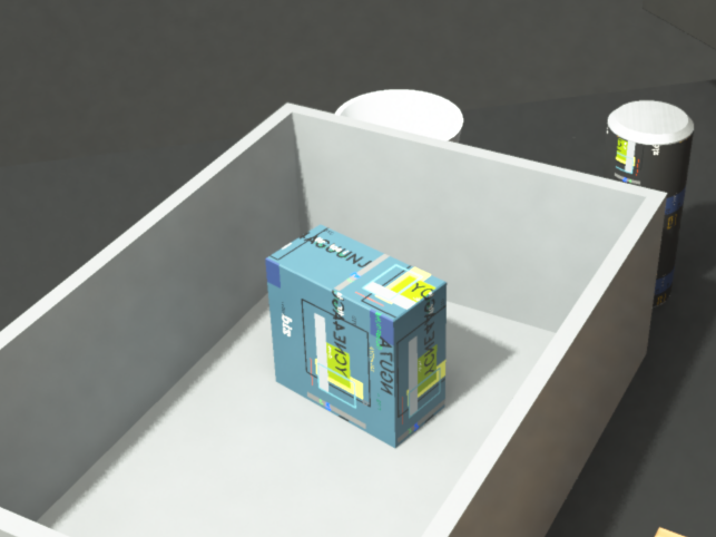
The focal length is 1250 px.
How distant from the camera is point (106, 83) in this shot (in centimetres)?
270.2

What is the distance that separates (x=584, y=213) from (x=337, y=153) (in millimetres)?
171

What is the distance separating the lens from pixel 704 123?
1.04 m

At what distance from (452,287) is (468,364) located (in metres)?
0.07

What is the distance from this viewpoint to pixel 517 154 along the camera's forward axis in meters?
1.01

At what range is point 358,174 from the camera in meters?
0.82

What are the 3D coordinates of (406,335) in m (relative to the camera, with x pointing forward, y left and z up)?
(0.688, -0.027, -0.037)

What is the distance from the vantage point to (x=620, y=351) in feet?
2.37

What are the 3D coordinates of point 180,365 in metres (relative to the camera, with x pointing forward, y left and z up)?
(0.780, 0.110, -0.060)

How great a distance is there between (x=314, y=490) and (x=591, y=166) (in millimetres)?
412

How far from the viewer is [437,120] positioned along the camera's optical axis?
2.967 ft

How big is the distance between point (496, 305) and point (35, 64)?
217.7 cm

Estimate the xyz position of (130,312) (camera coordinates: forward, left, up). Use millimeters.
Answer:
(716, 129, -25)

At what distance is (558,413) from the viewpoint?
627 mm

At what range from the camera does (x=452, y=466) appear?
71.2cm

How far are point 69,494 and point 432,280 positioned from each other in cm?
23.5

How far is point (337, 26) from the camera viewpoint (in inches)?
114.81
